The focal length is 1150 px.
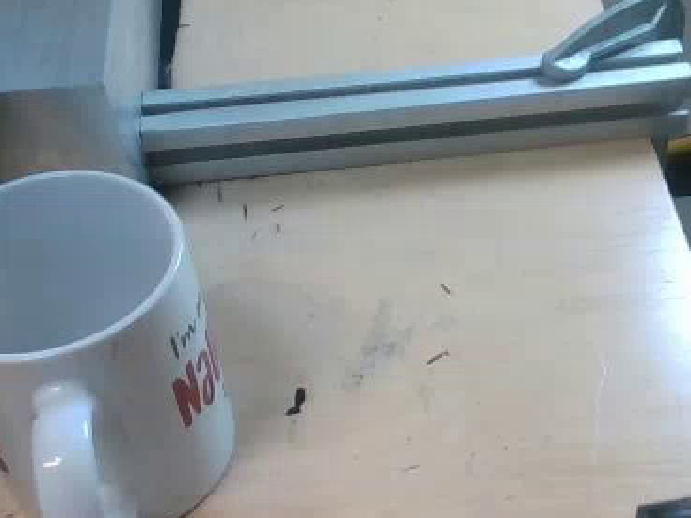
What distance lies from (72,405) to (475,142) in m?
0.250

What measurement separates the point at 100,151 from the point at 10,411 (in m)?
0.149

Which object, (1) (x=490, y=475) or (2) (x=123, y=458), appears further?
(1) (x=490, y=475)

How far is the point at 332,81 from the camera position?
20.30 inches

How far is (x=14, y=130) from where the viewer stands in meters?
0.450

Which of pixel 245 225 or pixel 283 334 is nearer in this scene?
pixel 283 334

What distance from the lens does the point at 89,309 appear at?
41.6 centimetres

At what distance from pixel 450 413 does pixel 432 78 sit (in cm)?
16.7

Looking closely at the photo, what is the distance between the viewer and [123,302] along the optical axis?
0.412 metres

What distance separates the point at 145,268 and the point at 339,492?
0.331ft

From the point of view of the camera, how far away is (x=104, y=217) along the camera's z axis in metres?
0.385

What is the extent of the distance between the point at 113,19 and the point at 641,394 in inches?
10.07

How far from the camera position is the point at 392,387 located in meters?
0.428

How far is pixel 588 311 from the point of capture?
44.7 cm

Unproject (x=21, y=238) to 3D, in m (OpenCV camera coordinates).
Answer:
(-0.105, -0.006, 0.387)

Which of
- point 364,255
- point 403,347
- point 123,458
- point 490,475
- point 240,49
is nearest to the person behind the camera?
point 123,458

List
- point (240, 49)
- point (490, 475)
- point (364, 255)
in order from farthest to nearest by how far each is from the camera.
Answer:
1. point (240, 49)
2. point (364, 255)
3. point (490, 475)

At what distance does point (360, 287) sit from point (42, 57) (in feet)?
0.488

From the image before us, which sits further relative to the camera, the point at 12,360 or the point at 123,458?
the point at 123,458

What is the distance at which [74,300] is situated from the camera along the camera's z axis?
1.348 feet

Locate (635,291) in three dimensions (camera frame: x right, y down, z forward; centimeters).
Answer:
(11.5, 1.2, 45.2)

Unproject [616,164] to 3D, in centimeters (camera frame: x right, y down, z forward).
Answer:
(12.0, -4.2, 50.9)

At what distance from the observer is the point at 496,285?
46.1 centimetres
